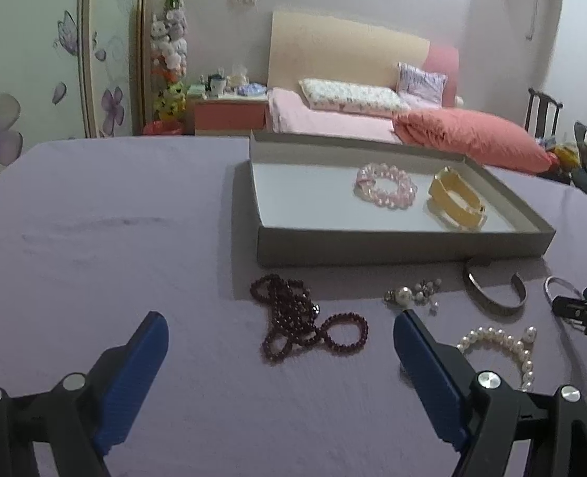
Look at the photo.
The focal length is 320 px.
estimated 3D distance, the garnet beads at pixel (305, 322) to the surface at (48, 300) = 18 cm
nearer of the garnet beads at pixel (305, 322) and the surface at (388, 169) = the garnet beads at pixel (305, 322)
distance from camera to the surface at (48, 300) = 17 cm
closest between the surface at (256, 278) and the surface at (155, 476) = the surface at (155, 476)
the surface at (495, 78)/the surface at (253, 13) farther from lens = the surface at (495, 78)
